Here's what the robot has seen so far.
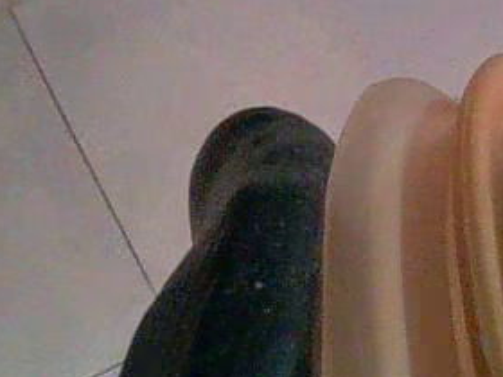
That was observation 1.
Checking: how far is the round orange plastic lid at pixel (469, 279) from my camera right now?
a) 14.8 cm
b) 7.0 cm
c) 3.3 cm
b)
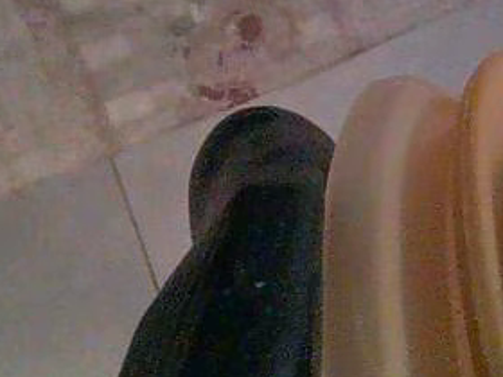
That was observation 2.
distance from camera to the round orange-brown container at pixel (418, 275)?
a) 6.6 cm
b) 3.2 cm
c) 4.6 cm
a)
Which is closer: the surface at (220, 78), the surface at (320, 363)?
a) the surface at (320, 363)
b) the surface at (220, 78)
a)
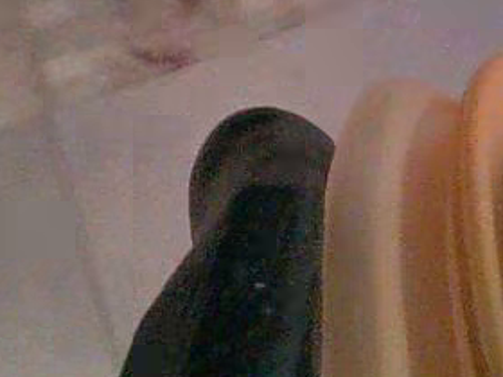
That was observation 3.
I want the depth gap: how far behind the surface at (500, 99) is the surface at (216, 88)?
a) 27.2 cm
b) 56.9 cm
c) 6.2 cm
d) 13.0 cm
b)
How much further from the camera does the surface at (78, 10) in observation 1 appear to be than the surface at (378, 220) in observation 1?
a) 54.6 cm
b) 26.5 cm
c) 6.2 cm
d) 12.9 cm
a)
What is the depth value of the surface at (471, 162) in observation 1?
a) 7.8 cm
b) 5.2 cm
a)
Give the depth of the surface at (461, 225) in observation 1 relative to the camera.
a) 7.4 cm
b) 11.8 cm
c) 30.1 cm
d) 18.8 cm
a)
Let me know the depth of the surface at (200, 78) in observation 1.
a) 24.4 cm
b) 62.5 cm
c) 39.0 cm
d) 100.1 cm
b)
